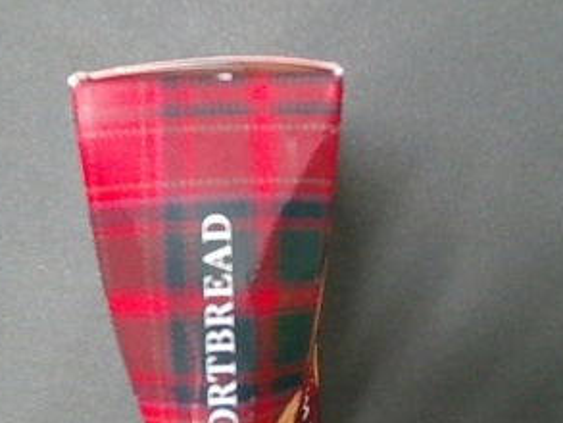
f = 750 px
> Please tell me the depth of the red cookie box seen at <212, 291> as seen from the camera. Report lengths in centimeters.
11.3 centimeters
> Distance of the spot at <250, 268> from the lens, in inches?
4.5 inches
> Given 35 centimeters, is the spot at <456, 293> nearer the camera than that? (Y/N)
Y
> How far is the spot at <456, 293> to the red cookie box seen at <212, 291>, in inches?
5.0 inches
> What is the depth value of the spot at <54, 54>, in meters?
0.227 meters
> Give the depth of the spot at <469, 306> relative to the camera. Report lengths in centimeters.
22.4 centimeters
